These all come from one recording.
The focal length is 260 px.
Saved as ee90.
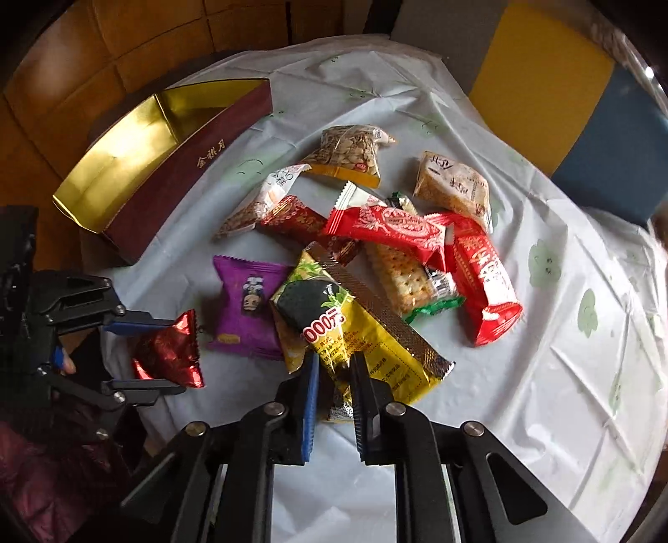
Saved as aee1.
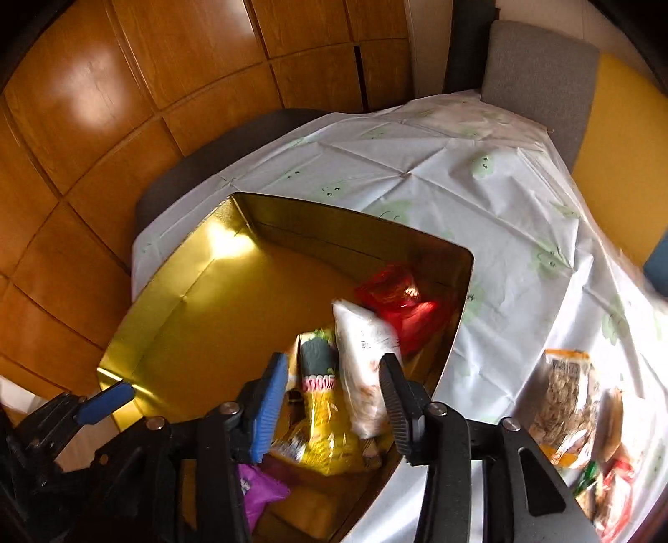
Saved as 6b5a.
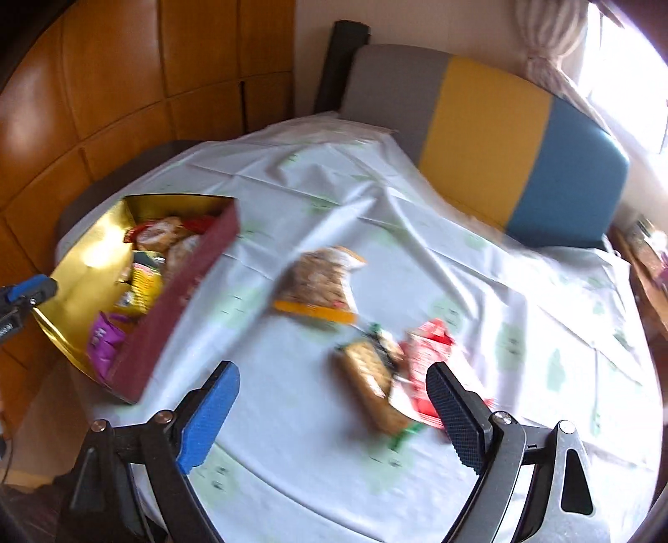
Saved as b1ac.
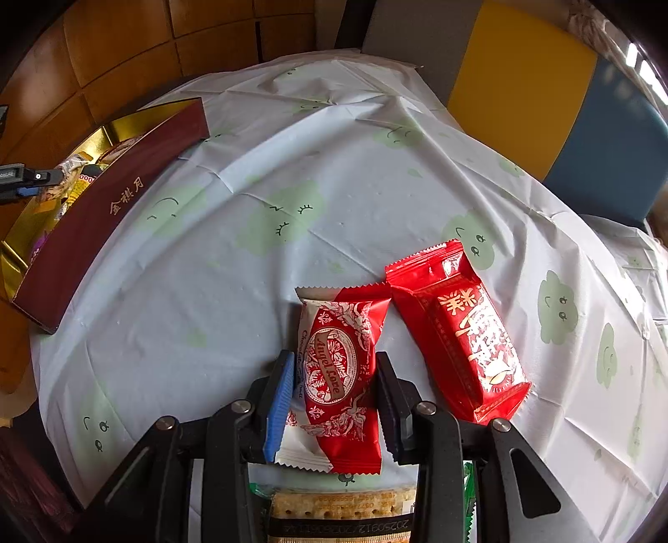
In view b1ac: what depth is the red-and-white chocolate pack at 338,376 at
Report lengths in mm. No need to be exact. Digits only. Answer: 103
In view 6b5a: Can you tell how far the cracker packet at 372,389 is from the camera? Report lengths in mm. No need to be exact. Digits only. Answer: 199
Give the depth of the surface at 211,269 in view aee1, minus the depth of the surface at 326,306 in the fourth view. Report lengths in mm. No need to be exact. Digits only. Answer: 167
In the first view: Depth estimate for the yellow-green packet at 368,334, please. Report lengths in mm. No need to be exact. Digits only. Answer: 128
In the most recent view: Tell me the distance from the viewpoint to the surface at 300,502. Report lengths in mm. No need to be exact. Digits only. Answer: 77
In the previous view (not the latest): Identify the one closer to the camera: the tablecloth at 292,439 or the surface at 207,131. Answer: tablecloth at 292,439
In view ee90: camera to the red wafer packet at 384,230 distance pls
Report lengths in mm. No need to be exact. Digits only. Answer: 159
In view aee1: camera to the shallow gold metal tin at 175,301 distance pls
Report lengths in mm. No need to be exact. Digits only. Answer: 260
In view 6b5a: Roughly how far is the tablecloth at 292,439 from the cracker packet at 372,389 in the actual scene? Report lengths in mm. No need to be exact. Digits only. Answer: 78
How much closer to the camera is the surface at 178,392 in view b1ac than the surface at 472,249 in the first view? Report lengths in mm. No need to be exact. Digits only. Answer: 77
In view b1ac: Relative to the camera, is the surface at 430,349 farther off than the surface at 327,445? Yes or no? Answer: Yes
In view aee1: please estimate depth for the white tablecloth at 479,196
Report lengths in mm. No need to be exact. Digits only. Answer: 266
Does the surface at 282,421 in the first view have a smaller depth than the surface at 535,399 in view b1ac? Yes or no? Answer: Yes
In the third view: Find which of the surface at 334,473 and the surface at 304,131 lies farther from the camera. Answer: surface at 304,131
